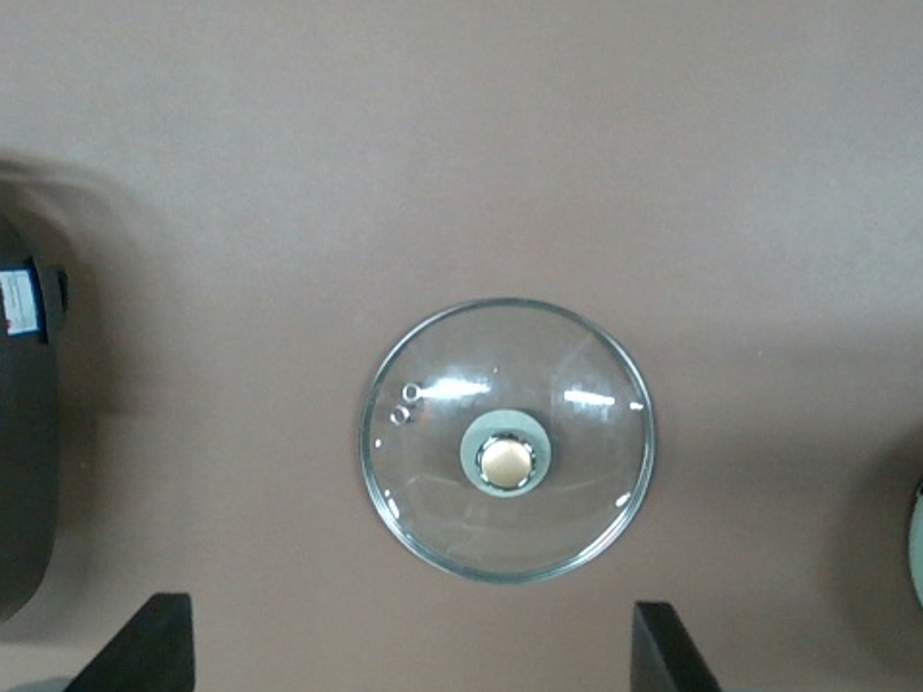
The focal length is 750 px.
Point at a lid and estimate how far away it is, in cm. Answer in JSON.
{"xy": [507, 428], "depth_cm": 58.1}
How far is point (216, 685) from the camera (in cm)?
65.0
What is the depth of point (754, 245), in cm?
59.1
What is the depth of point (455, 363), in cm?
60.7
